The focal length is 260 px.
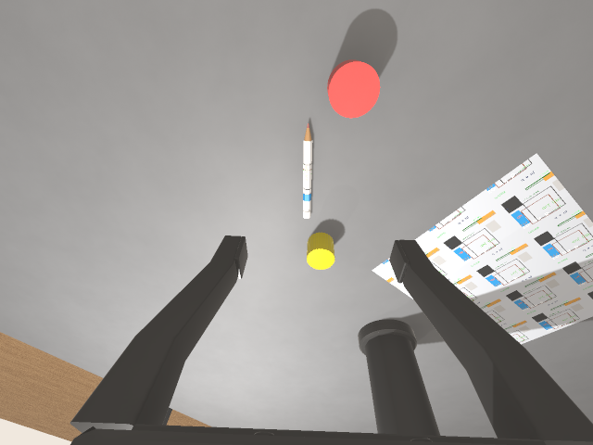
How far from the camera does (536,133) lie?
239mm

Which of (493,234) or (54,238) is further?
(54,238)

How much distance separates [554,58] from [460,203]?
0.450 ft

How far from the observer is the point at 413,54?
211 millimetres

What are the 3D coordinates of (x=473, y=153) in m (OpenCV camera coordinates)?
(0.174, -0.068, 0.253)

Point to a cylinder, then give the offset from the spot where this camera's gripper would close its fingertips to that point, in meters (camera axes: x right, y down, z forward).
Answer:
[353,88], offset (0.032, -0.118, 0.056)

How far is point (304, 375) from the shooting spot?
52.4 cm

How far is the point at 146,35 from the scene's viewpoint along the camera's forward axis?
0.22 metres

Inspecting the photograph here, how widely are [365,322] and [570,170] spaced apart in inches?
12.14

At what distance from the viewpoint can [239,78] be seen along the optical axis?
9.05 inches

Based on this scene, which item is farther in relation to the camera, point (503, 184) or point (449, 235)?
point (449, 235)

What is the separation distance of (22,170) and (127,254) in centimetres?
14.7

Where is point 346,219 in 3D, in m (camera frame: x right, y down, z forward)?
(0.059, -0.004, 0.306)

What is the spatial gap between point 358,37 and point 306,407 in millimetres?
709

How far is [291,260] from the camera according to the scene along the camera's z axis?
34.9 centimetres

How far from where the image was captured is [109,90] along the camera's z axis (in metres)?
0.24

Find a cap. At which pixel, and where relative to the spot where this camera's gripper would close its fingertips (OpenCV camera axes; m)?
(321, 251), offset (0.016, 0.019, 0.153)

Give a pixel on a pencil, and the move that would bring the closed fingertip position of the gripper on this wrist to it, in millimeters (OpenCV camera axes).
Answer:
(307, 173), offset (-1, -65, 125)

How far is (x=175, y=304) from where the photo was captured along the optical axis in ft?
0.33
